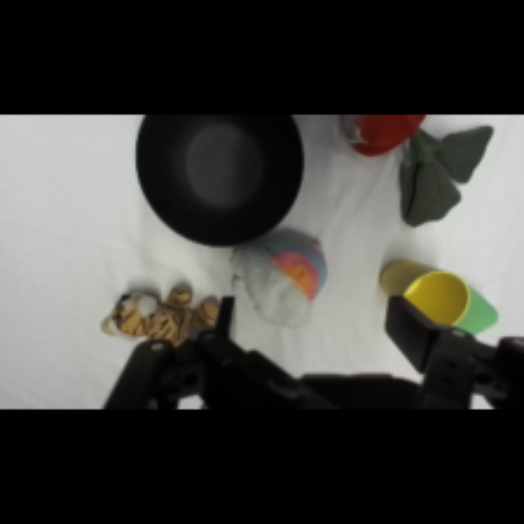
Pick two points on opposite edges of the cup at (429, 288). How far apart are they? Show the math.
True size ≈ 16.1 cm
Opposite edges: (390, 265), (490, 326)
Size in the image = √((490 - 390)² + (326 - 265)²) = 117 px
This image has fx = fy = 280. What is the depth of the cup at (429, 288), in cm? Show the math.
Distance = focal length · true size / size in the image = 280 · 16.1 / 117 = 38.5 cm
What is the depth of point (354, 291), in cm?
40.9
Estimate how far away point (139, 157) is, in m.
0.29
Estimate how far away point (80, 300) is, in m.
0.41
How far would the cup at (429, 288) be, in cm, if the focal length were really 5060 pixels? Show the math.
Distance = focal length · true size / size in the image = 5060 · 16.1 / 117 = 696.3 cm
